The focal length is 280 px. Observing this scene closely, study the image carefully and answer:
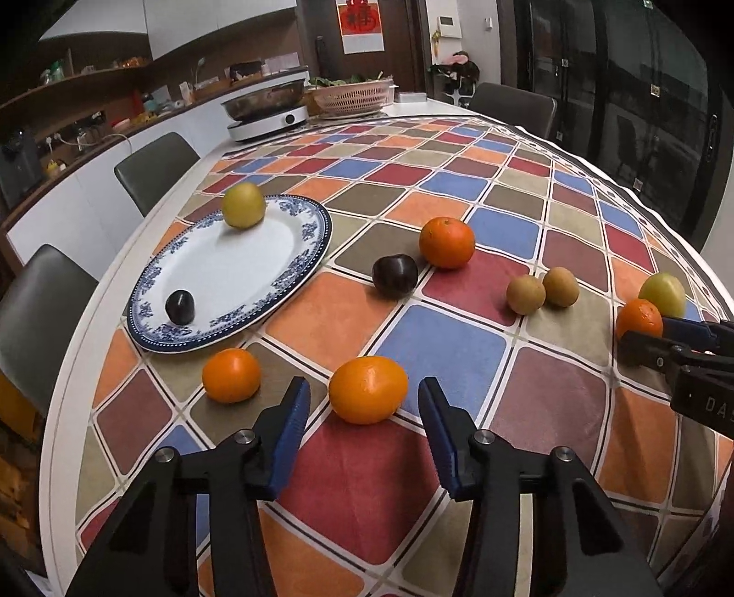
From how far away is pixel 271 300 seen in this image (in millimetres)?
180

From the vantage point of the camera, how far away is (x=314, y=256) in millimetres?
205

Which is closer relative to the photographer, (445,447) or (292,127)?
(445,447)

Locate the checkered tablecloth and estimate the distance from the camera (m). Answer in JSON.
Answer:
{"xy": [367, 482], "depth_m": 0.114}

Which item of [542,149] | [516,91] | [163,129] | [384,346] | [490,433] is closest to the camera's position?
[490,433]

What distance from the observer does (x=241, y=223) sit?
0.26m

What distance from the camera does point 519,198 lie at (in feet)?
0.88

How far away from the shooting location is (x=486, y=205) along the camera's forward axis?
25.8 centimetres

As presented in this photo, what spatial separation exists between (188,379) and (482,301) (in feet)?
0.67

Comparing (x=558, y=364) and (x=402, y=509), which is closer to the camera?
(x=402, y=509)

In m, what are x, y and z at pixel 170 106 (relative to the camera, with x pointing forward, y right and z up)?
(1.222, -1.354, 1.442)

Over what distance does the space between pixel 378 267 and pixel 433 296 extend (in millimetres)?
42

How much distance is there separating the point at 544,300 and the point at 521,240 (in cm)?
8.7

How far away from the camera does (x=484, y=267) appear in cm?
19.7

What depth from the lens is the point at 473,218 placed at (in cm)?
24.2

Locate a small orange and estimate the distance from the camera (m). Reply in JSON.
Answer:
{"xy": [232, 374], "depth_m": 0.135}

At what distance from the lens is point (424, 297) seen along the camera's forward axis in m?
0.18

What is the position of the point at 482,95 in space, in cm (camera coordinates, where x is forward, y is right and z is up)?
(66.7, 39.3, 71.6)

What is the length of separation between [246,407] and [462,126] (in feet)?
2.24
